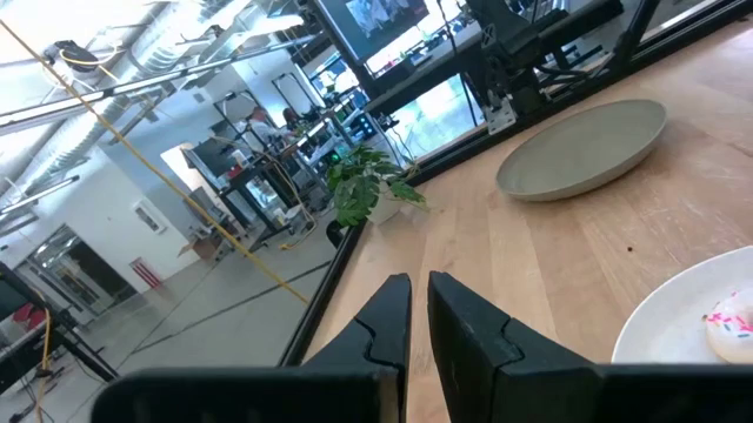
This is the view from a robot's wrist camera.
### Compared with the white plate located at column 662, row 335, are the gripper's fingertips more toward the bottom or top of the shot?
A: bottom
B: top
B

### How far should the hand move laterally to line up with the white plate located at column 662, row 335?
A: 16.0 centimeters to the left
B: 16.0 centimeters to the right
B

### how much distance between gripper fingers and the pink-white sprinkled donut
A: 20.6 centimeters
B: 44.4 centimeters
A

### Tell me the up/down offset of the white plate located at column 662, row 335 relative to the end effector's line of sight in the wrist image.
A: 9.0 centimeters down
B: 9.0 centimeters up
A

